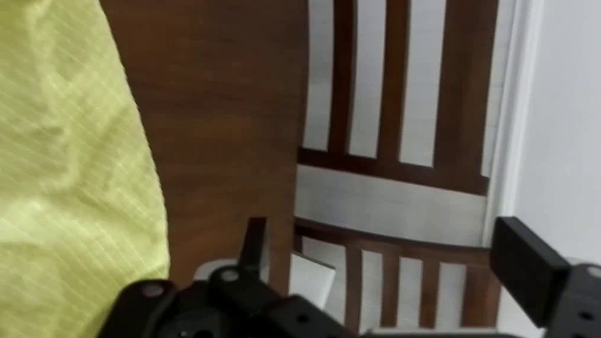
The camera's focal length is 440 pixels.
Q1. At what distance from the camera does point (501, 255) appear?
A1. 0.154 metres

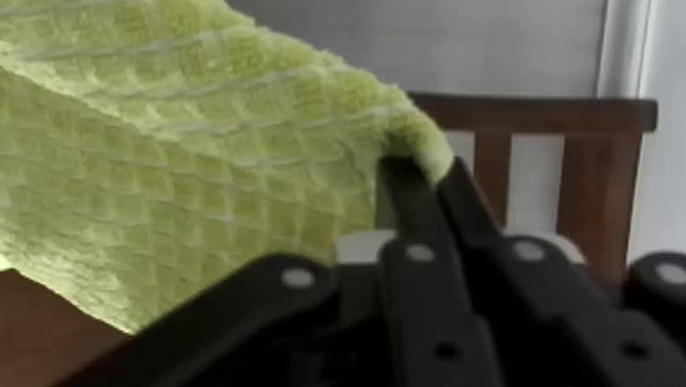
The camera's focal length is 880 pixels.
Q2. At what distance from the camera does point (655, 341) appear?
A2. 0.104 metres

